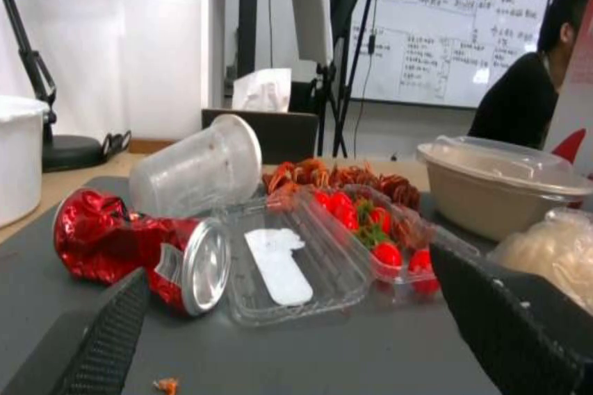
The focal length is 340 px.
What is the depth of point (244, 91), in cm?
69.6
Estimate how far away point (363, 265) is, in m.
0.27
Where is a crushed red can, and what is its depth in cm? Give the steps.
Pixel: (103, 239)
Opposite edges: (52, 230), (228, 272)
Span in pixels = sqrt((228 - 52)^2 + (272 - 230)^2) = 181 px
Actual span ≈ 14.0 cm
Distance = focal length * actual span / span in pixels = 340 * 14.0 / 181 = 26.3 cm
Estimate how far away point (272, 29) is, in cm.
224.4
